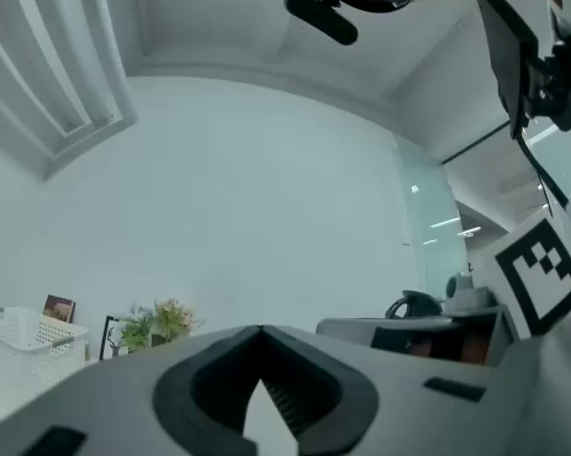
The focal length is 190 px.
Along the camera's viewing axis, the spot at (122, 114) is 64 cm out.
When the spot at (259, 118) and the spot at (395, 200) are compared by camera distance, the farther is the spot at (395, 200).
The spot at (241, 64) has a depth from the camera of 117 cm.
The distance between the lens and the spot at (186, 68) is 101 cm.
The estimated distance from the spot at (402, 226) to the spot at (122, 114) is 174 cm.
